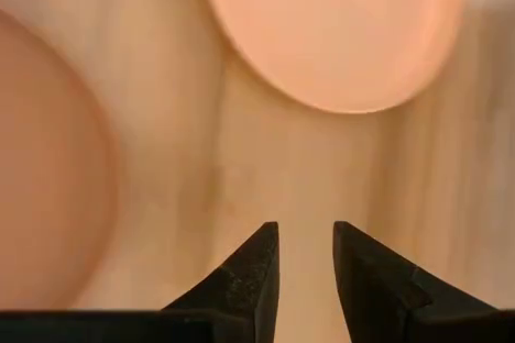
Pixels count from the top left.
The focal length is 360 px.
Operator: Going by the picture, should the terracotta plate at (2, 162) be shifted right or left to make it less off-centre?
Robot: Right
Operator: Would you need to add to the terracotta plate at (2, 162)'s x-coordinate to reach the centre's x?
Robot: Yes
